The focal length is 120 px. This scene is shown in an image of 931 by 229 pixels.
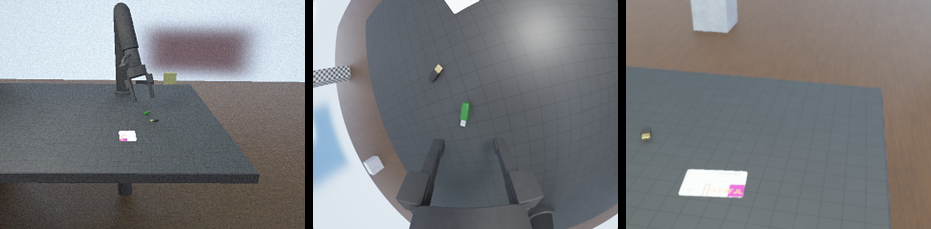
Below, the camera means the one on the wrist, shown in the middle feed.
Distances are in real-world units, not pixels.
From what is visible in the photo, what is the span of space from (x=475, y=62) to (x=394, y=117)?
0.254 metres

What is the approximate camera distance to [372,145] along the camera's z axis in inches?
68.07

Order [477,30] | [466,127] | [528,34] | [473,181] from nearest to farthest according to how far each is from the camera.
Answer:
[528,34] < [477,30] < [466,127] < [473,181]

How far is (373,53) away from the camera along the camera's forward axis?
0.258 meters

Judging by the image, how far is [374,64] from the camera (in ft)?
0.874

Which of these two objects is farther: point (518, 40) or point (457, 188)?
point (457, 188)

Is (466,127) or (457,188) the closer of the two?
(466,127)

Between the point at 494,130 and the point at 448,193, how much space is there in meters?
0.257

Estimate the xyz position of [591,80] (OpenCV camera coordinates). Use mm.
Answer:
(223, -61, 116)

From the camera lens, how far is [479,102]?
19.9 centimetres

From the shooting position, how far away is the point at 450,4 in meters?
0.158

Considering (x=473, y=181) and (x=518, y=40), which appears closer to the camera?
(x=518, y=40)

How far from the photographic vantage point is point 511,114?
0.186 m

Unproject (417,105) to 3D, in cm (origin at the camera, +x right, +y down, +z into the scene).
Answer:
(-10.5, -1.9, 24.5)

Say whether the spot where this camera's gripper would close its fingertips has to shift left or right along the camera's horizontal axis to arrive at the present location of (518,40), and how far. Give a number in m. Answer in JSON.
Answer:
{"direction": "right", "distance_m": 0.079}

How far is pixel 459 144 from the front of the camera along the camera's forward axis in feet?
0.772

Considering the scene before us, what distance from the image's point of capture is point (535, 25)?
12.9cm

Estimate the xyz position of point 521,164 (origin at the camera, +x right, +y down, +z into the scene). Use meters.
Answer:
(0.111, 0.101, 0.204)

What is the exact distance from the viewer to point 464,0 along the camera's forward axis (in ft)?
0.488

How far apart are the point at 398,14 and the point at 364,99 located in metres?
1.910

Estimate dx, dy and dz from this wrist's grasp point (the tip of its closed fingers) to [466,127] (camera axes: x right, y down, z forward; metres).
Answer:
(-0.003, -0.016, 0.056)

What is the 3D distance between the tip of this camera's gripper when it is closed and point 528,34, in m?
0.194

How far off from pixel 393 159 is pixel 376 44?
180.7cm

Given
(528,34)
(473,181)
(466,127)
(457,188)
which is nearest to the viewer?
(528,34)

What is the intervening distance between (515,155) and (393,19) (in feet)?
1.463

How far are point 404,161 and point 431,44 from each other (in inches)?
13.53

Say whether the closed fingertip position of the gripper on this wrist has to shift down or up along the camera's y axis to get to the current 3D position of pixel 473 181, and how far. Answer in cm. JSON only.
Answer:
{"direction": "down", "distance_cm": 12.3}
